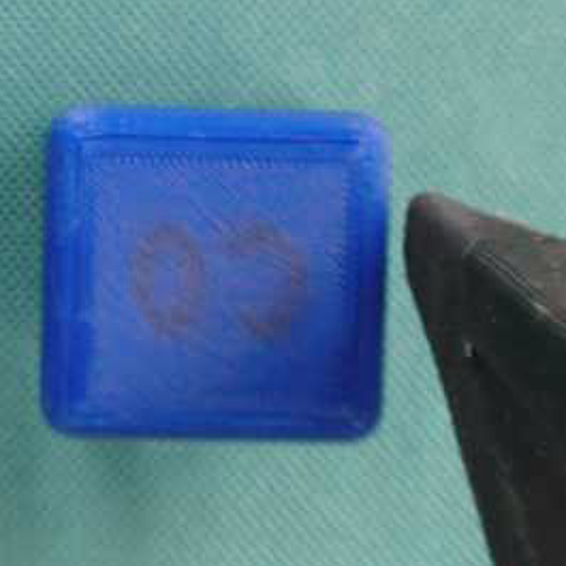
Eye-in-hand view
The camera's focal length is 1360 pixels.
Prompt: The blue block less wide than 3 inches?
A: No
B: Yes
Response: B

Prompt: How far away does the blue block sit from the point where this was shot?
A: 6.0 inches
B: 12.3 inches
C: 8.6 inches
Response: A

